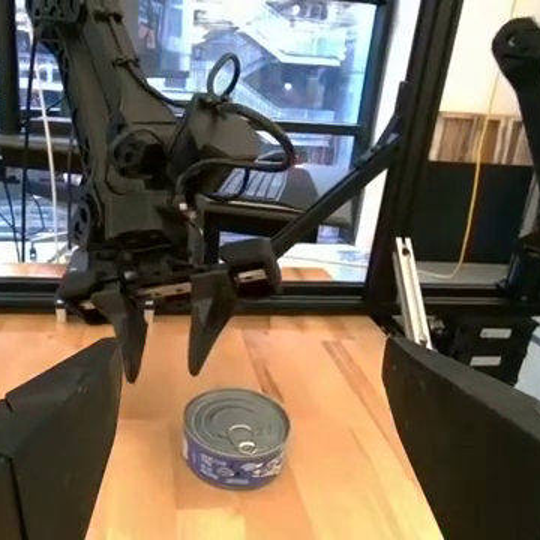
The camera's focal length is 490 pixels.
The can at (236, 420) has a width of 8 centimetres.
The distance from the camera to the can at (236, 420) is 40 centimetres.
